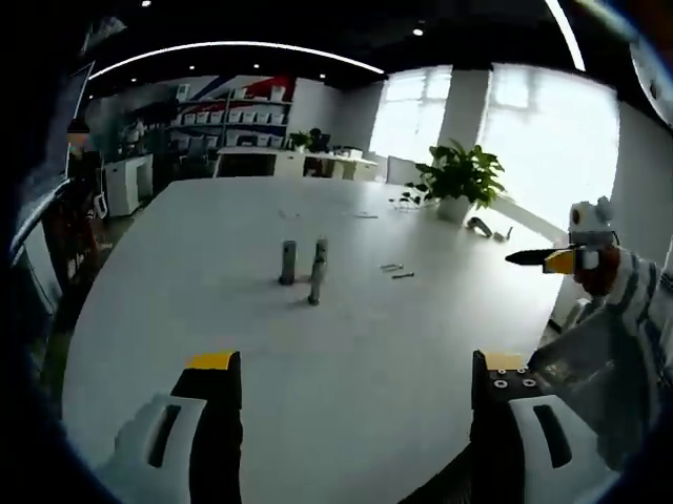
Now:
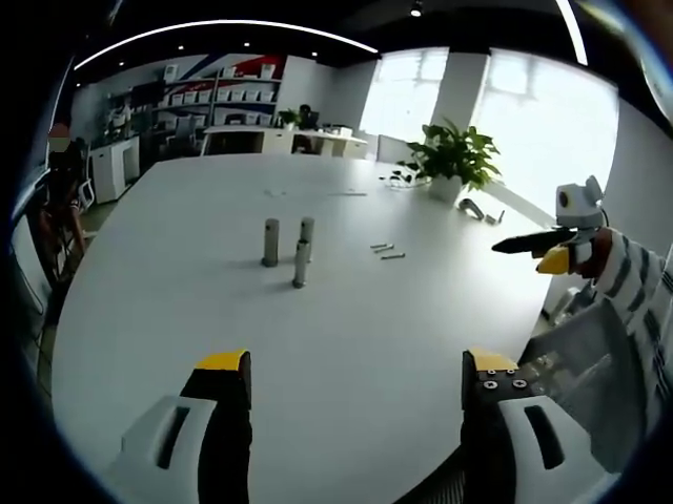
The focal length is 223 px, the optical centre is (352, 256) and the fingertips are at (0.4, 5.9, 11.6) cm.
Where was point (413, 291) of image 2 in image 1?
[423, 308]
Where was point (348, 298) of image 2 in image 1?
[360, 315]
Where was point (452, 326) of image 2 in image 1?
[461, 338]
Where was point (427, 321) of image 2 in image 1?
[436, 335]
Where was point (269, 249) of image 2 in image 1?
[286, 269]
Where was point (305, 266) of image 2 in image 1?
[320, 284]
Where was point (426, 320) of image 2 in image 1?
[435, 334]
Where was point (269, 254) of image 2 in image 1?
[286, 273]
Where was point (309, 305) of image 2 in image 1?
[323, 321]
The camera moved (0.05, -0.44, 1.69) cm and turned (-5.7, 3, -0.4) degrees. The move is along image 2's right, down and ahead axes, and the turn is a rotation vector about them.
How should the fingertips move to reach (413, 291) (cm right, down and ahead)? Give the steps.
Same point in image 1: (423, 308)
Lens distortion: small
With the camera's turn undone = (423, 308) rotated by (5.7, -3, 0.4) degrees = (409, 285)
Shift in y = 285 - 291 = -6 px, too small to triangulate
Estimated depth ≈ 32.4 cm
Right of the camera ≈ 9.3 cm
Down from the camera ≈ 5.2 cm
Offset = (right, down, depth) - fingertips = (9.3, 5.2, 32.4) - (0.4, 5.9, 11.6) = (8.9, -0.7, 20.8) cm
Between the fingers? no
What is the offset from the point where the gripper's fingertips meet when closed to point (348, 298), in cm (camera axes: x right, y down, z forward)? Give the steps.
Same point in image 1: (360, 315)
Lens distortion: small
With the camera's turn undone = (360, 315) rotated by (5.7, -3, 0.4) degrees = (348, 292)
Shift in y = 292 - 298 = -6 px, too small to triangulate
Estimated depth ≈ 28.3 cm
Right of the camera = (x - centre x) * depth / focal length = (348 - 352) * 28.3 / 223 = -0.5 cm
Down from the camera = (y - centre y) * depth / focal length = (298 - 256) * 28.3 / 223 = 5.3 cm
Offset = (right, down, depth) - fingertips = (-0.5, 5.3, 28.3) - (0.4, 5.9, 11.6) = (-0.9, -0.6, 16.7) cm
Between the fingers? no
